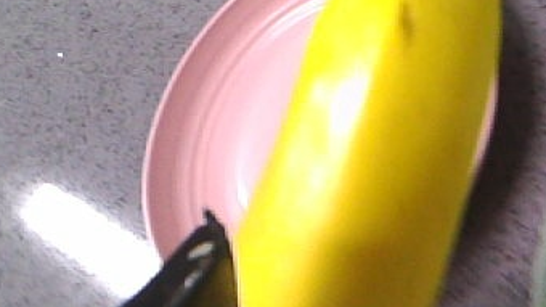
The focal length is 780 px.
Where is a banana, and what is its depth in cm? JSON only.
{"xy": [347, 233], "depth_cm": 14.4}
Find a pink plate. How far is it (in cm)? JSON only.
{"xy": [228, 92], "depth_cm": 43.4}
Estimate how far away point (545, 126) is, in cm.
33.3
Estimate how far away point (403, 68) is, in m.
0.146
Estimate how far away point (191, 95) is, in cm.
42.9
